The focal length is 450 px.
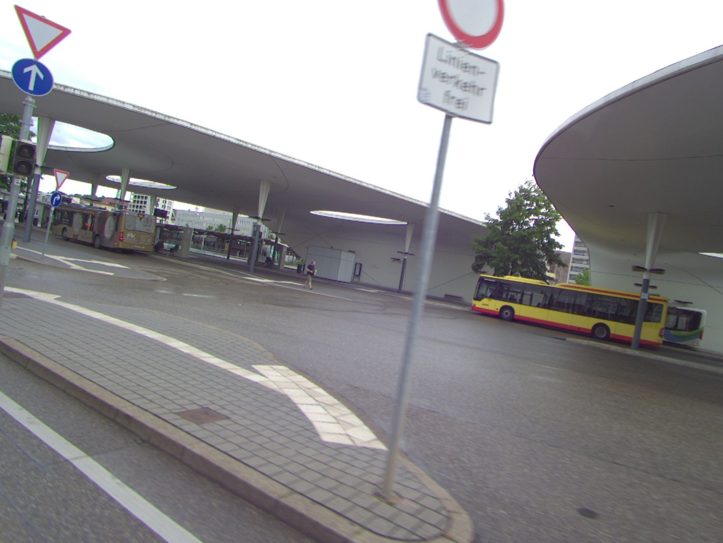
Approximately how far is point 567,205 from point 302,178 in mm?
17279

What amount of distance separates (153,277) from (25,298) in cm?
971

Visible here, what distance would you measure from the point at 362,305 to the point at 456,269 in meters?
29.1

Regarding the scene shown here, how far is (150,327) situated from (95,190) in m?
50.2

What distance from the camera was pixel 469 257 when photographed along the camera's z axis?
48417 millimetres

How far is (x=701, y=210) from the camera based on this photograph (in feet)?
62.9

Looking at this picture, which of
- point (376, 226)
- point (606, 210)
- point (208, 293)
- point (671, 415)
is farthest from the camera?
point (376, 226)

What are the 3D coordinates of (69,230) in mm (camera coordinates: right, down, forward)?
(-23680, -3174, 37885)

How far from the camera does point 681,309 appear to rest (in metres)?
32.6

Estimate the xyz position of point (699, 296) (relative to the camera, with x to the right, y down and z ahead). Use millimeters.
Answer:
(28457, 1972, 35888)

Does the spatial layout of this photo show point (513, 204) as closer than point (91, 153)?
Yes

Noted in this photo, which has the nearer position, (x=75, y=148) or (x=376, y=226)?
(x=75, y=148)

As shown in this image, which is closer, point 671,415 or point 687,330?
point 671,415

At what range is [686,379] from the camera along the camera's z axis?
13060 mm

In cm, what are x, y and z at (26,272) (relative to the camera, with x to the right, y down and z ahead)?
(-1028, 3, 1439)

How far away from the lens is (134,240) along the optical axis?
3364 centimetres

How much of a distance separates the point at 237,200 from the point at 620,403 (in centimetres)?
4707

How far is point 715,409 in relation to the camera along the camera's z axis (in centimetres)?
867

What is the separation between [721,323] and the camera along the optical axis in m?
34.9

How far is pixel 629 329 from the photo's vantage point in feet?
85.3

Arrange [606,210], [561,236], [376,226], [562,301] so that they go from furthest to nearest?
[376,226], [561,236], [562,301], [606,210]

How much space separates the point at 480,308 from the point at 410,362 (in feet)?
79.2

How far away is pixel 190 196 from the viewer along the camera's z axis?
5665 centimetres
